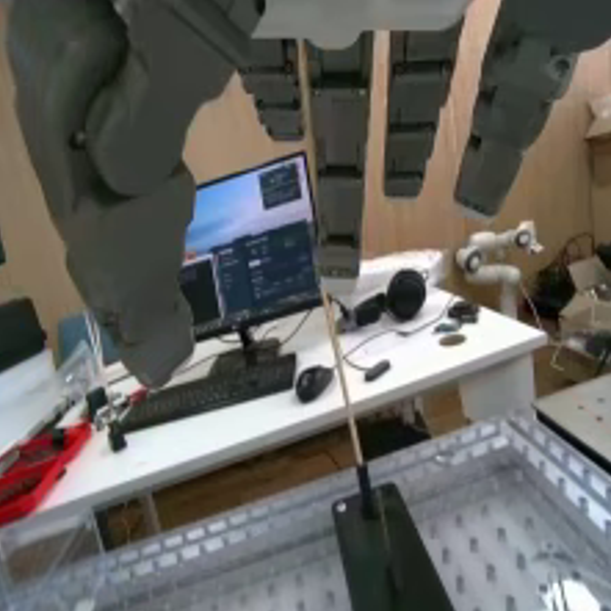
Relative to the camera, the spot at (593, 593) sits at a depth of 25.4 cm.
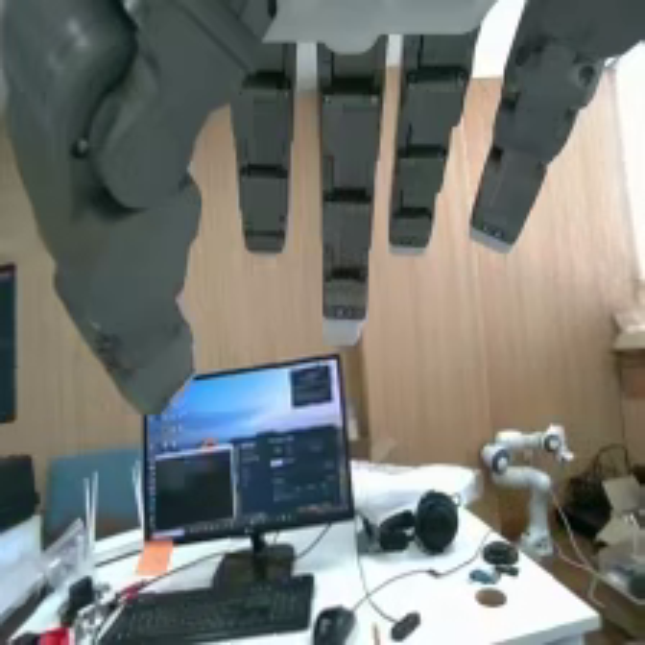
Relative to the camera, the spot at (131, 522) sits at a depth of 230.6 cm.
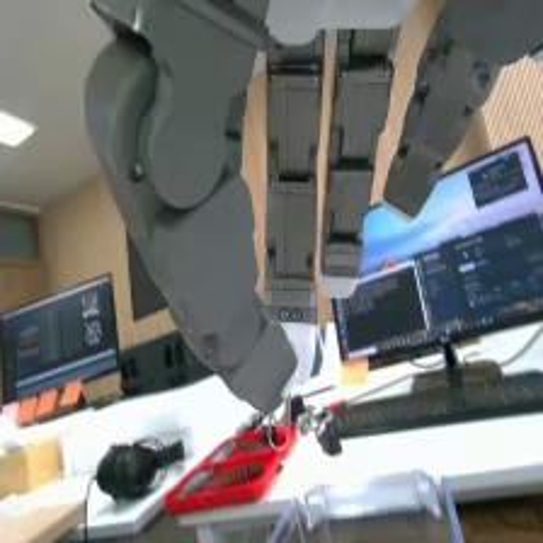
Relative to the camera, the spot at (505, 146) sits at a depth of 79.8 cm.
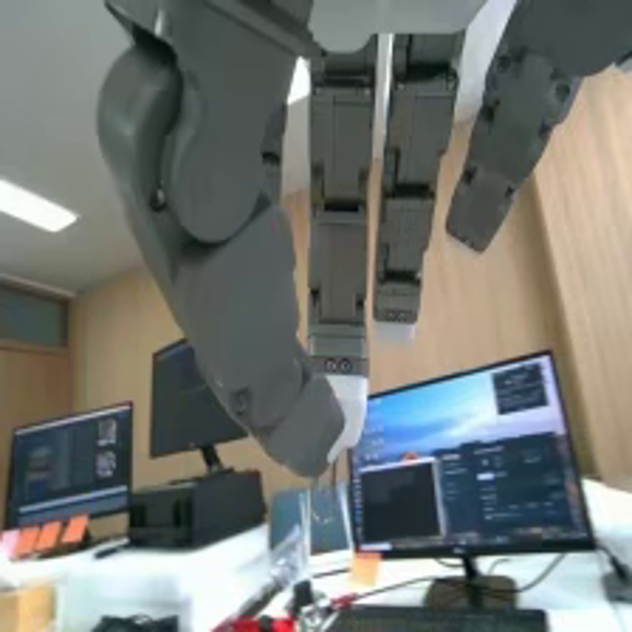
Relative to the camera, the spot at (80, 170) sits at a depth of 286.5 cm.
